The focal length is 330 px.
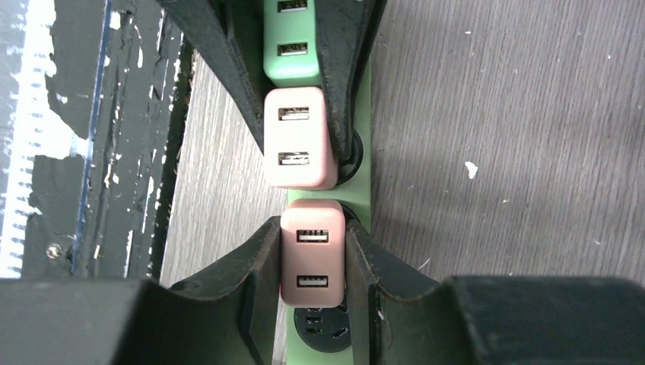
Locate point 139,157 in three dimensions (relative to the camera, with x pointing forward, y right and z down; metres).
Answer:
(0.234, -0.128, -0.021)

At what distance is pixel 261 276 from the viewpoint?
0.307 feet

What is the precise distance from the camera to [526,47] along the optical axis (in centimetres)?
19.3

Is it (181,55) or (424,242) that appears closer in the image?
(424,242)

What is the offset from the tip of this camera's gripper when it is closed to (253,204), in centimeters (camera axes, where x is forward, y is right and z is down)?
(7.3, -4.1, -0.6)

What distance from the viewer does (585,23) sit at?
0.615ft

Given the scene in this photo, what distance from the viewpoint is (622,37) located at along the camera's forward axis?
0.18 metres

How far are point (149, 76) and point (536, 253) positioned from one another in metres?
0.28

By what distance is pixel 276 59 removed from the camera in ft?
0.43

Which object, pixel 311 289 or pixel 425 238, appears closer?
pixel 311 289

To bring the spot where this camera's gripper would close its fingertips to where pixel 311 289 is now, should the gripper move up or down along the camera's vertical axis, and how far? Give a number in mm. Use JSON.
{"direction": "down", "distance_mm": 22}

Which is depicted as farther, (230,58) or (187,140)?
(187,140)

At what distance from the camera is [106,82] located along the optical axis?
0.24 meters

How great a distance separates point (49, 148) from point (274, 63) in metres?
0.21

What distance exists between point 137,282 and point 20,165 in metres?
0.29

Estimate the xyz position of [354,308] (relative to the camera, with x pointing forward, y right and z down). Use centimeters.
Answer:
(11.0, 1.2, 4.1)

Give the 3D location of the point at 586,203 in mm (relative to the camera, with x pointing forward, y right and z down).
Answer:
(190, 157, 10)

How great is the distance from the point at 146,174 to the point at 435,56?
0.691 ft

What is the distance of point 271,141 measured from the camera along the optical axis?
0.13 metres

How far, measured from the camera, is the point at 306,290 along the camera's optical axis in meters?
0.13

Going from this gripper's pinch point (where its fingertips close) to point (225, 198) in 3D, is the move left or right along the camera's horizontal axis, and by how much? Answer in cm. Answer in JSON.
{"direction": "left", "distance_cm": 6.1}

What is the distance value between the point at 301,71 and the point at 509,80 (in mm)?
138

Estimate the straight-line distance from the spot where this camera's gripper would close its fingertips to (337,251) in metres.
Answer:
0.03

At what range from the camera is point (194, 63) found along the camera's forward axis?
228mm

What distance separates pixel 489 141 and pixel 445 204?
0.05m
